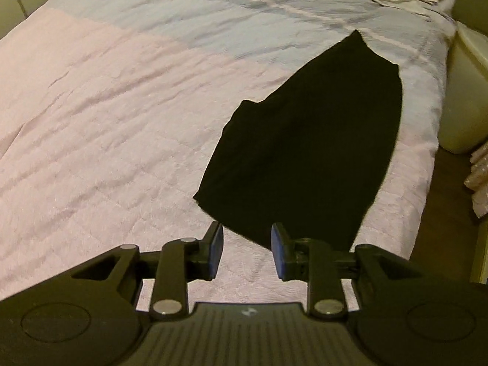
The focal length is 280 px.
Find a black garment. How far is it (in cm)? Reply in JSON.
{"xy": [302, 159], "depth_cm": 40.6}
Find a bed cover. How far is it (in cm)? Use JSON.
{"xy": [92, 118], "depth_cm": 46.9}
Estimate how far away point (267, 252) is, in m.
0.359
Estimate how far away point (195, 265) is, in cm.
9.5
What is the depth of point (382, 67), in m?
0.492
